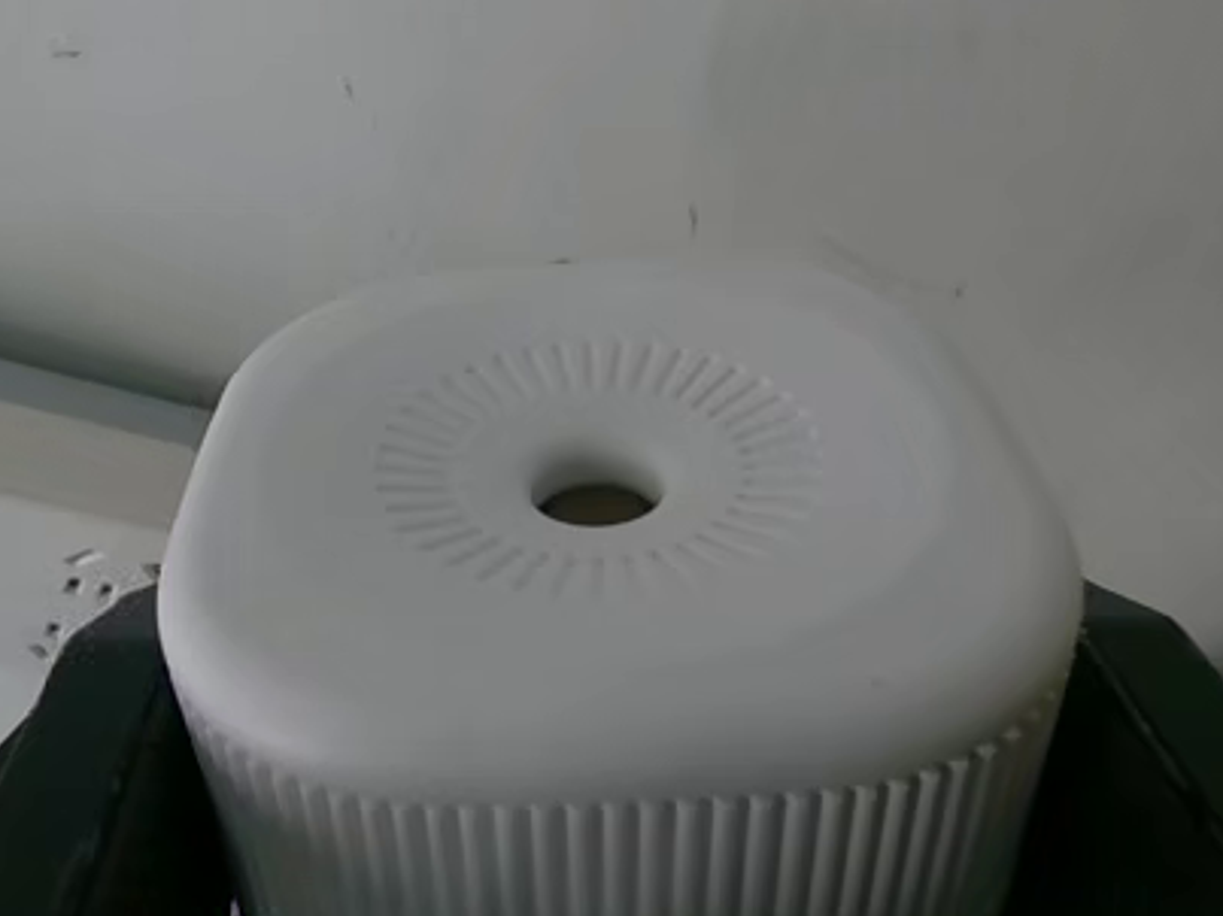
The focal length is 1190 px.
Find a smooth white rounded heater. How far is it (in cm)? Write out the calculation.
Location: (620, 608)
Edges: (186, 709), (1054, 709)
Size in the image = 1054 - 186 = 868 px
Actual size ~ 4.9 cm
Depth = focal length * actual size / size in the image = 1190 * 4.9 / 868 = 6.7 cm
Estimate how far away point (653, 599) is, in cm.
6.8
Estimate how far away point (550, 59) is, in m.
0.177
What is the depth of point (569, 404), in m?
0.084
